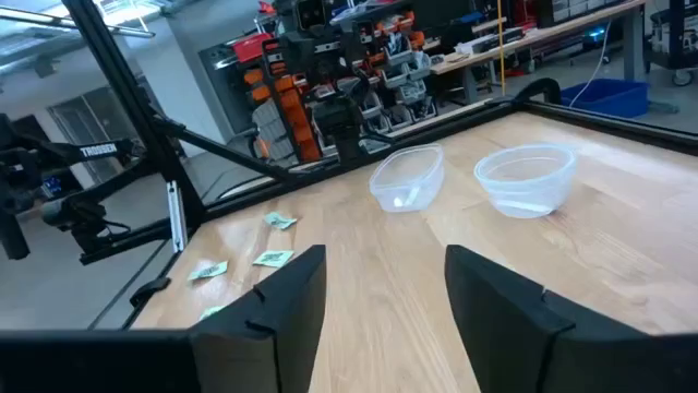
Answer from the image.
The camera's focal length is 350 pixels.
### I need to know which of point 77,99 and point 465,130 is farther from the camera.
point 77,99

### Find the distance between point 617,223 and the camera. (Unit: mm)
339 millimeters

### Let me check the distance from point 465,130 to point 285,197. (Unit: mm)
398 millimeters

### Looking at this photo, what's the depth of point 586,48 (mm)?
4233 millimeters

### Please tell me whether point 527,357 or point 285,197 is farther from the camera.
point 285,197

